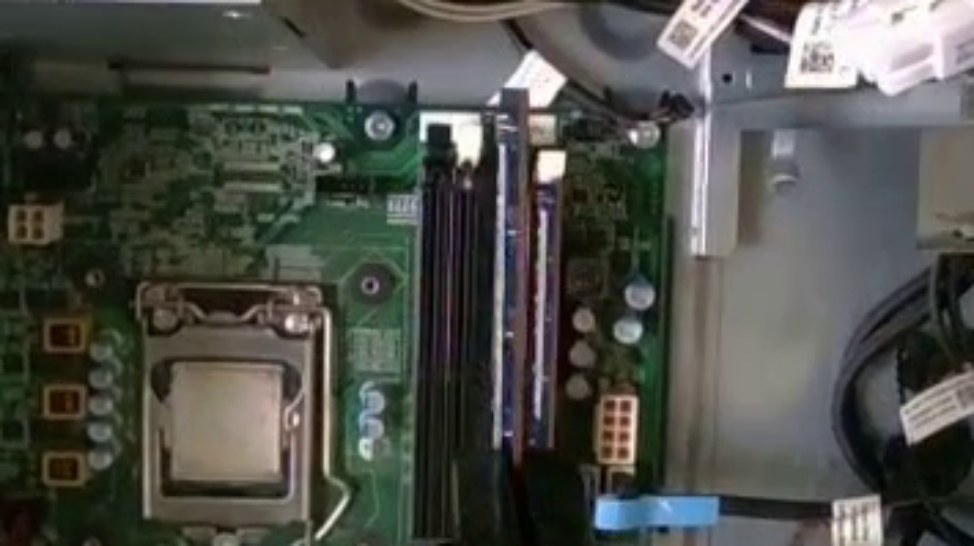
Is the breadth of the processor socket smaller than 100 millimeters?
Yes
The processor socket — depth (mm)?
293
